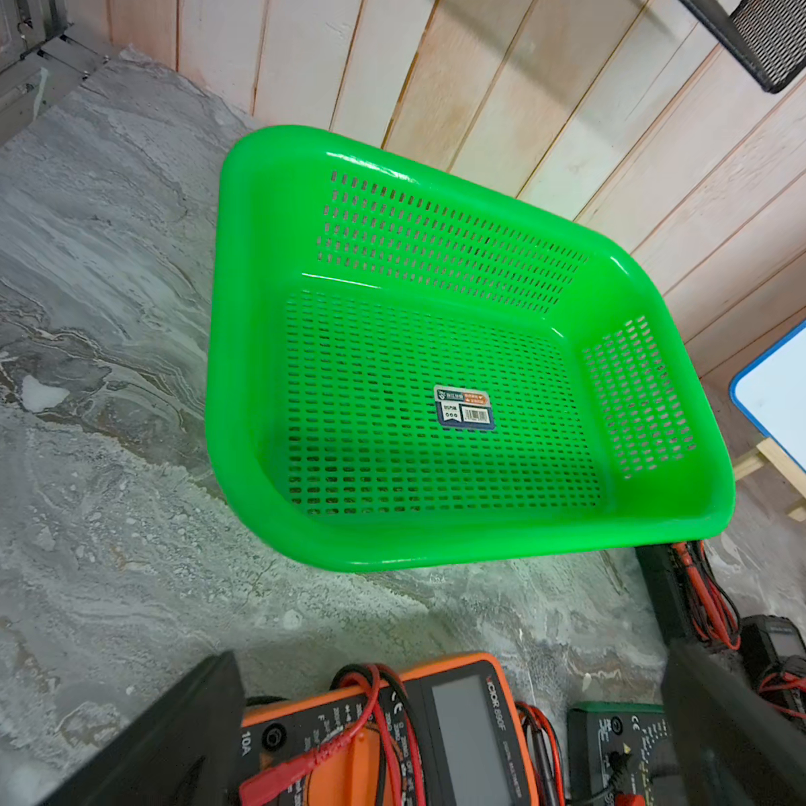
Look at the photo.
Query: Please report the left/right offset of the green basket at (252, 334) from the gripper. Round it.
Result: Left 0.10m
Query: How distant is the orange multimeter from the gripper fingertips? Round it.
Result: Roughly 0.17m
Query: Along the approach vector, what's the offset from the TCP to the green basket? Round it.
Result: Roughly 0.15m
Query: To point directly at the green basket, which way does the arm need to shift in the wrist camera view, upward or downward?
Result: Up
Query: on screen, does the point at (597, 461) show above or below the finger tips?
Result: Above
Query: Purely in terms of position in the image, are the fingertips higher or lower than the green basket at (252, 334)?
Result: Lower
